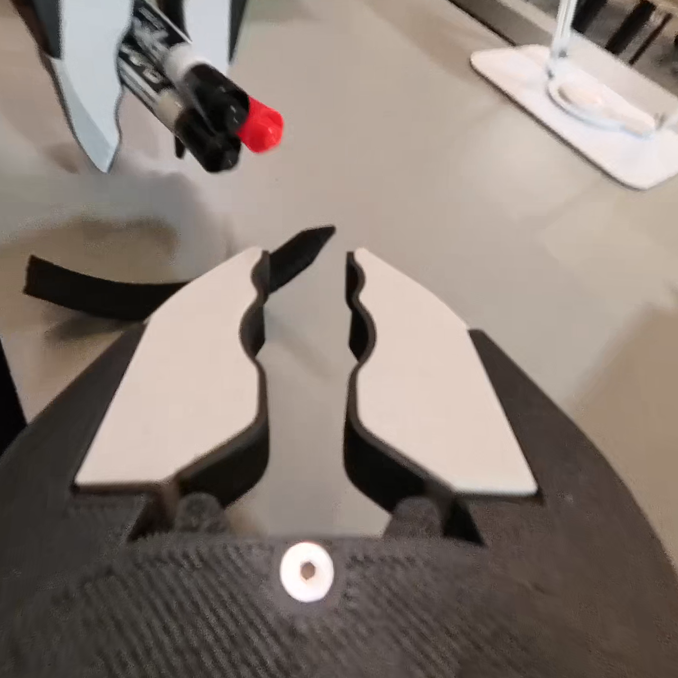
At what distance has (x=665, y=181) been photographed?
41.1 centimetres

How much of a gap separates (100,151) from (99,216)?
4.4cm

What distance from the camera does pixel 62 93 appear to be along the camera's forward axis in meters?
0.156

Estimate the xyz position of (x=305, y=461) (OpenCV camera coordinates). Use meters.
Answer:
(-0.016, 0.049, 0.190)

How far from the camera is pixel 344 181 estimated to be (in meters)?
0.285

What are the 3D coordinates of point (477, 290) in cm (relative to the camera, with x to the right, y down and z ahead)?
(8.4, -3.4, 26.9)

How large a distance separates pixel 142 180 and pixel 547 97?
0.426 m

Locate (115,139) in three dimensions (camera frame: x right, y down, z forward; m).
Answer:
(-0.105, -0.094, 0.178)

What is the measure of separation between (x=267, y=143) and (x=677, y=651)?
0.529 ft

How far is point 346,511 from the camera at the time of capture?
186 millimetres

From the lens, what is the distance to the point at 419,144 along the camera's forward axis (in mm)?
334

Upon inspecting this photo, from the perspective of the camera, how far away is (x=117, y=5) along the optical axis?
0.145m

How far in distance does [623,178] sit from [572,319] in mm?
202

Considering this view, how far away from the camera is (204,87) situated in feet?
0.444

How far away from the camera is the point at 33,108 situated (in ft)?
0.774

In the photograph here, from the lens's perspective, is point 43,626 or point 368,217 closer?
point 43,626

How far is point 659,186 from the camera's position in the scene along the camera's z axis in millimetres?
404

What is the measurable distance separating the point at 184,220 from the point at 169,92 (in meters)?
0.086

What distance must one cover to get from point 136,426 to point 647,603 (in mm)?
74
